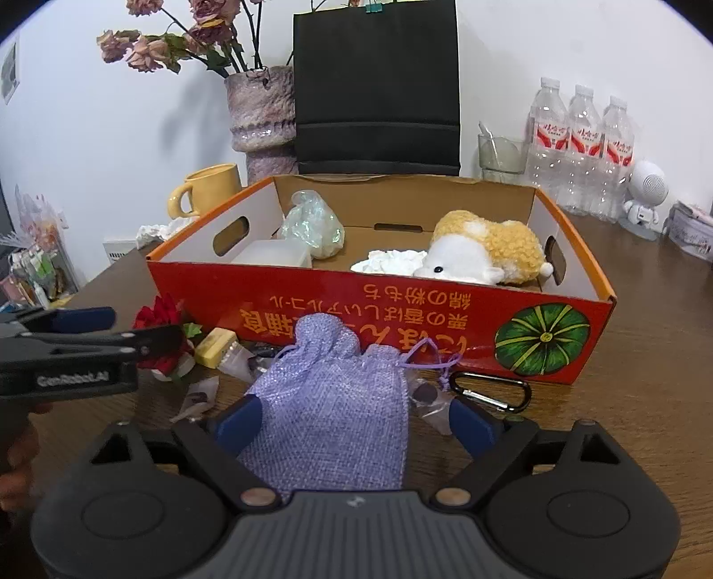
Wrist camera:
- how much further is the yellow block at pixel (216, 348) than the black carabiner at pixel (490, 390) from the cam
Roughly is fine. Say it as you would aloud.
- thirty-one millimetres
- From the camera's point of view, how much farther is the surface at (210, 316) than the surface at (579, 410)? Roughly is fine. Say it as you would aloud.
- sixty-five millimetres
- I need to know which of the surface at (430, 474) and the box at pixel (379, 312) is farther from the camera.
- the box at pixel (379, 312)
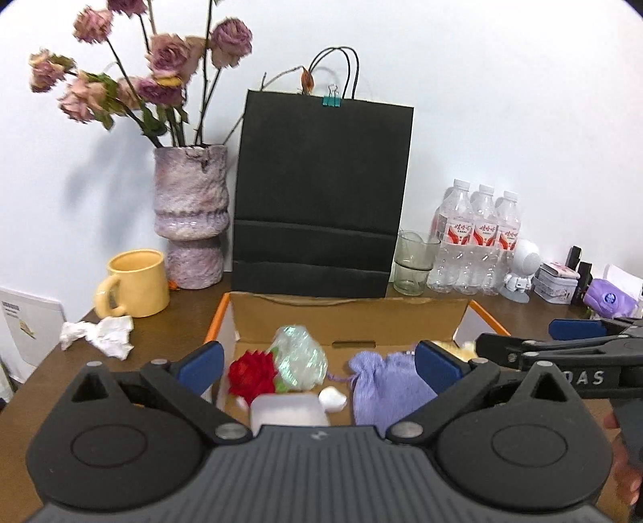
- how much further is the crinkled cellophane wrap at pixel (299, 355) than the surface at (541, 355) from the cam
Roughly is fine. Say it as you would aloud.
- one hundred sixty-eight millimetres
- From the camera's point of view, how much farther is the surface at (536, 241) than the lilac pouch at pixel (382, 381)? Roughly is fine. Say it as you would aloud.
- three hundred seventeen millimetres
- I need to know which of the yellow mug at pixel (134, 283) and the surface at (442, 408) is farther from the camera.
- the yellow mug at pixel (134, 283)
